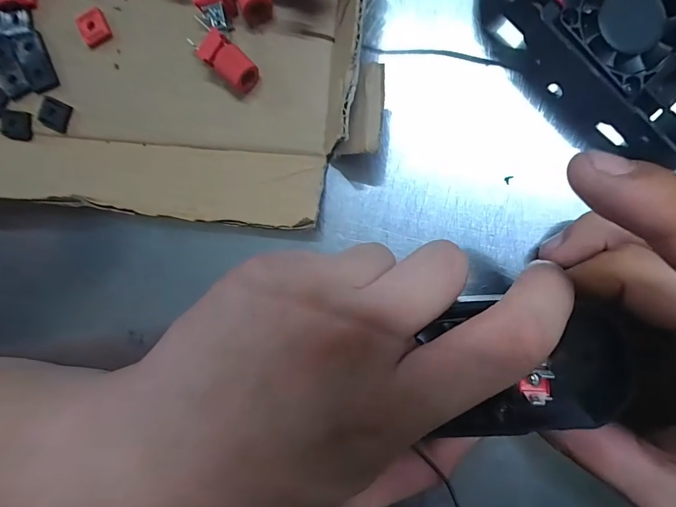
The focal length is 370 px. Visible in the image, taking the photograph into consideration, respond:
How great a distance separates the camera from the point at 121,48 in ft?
0.627

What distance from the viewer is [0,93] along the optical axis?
199 millimetres

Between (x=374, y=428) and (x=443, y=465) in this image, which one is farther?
(x=443, y=465)

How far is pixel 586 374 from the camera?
0.128 m

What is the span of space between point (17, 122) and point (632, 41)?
0.270m

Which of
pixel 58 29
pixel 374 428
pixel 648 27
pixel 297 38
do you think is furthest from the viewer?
pixel 58 29

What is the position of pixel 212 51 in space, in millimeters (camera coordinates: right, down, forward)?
(-52, -84, 164)

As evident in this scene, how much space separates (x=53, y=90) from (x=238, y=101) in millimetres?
95

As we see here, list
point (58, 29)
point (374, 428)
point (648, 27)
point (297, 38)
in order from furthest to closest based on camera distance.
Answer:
point (58, 29)
point (297, 38)
point (648, 27)
point (374, 428)

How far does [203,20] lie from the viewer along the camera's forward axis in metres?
0.169

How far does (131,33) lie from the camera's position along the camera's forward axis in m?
0.190

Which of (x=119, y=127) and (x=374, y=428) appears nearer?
(x=374, y=428)

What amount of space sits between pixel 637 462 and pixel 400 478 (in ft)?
0.258

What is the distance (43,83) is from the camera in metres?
0.192

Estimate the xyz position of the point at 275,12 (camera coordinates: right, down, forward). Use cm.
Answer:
(-2.7, -10.6, 17.2)

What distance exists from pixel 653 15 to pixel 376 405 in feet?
0.534

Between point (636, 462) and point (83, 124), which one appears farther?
point (83, 124)

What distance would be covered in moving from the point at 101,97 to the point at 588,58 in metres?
0.209

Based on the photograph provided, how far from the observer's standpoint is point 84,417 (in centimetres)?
12.0

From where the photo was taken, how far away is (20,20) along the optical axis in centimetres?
19.2

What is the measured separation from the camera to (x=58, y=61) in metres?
0.194

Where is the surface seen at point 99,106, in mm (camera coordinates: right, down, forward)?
(-114, -70, 190)
